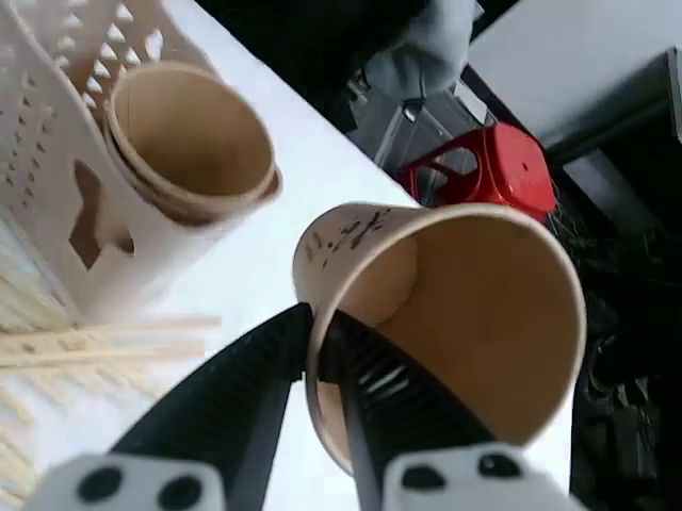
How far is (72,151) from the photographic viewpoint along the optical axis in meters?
0.219

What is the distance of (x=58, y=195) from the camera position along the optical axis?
249 mm

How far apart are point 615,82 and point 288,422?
1.940 metres

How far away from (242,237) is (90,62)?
173mm

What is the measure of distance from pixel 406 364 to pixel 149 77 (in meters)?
0.180

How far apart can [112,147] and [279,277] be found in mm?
232

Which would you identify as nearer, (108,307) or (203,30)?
(108,307)

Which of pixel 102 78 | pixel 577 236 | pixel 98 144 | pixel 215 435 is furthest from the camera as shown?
pixel 577 236

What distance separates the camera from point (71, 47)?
27.2 centimetres

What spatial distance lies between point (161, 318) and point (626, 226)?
2156mm

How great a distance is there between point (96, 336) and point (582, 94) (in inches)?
79.77

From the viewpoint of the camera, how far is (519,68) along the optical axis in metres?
1.930

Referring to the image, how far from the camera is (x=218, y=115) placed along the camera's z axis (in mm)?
244

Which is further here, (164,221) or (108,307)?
(108,307)

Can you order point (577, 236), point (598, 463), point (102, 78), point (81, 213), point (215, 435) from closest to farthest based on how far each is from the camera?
point (215, 435)
point (81, 213)
point (102, 78)
point (598, 463)
point (577, 236)

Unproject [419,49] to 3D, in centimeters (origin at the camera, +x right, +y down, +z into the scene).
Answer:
(11.8, -27.8, 68.0)

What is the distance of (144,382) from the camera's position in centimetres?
32.7

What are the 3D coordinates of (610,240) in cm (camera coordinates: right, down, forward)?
(109.4, -3.3, 193.6)

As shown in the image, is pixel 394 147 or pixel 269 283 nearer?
pixel 269 283

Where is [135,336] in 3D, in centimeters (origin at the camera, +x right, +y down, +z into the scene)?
(-13.7, 6.1, 33.4)

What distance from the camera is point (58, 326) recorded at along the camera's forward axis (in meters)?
0.305

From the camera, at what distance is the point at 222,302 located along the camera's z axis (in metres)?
0.379

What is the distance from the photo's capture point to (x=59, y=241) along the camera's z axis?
273 mm
